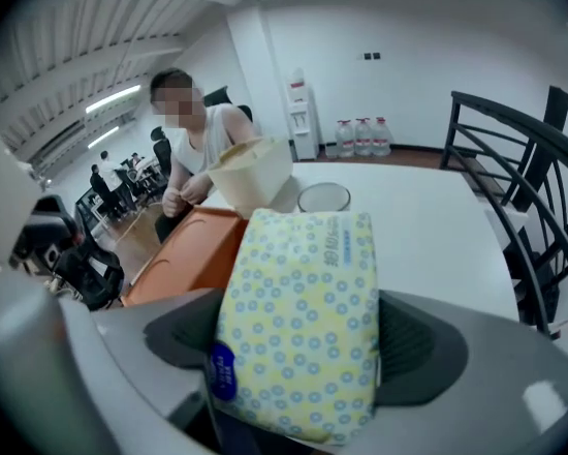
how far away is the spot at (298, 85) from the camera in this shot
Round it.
1.5 m
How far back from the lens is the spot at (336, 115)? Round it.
1.7 m
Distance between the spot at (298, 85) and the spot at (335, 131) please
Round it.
0.8 m
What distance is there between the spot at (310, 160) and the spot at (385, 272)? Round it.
2.2 m
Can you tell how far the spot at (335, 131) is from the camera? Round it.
1.9 m
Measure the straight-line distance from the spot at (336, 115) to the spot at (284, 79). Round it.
0.8 m
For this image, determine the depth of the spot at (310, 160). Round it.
2.1 m
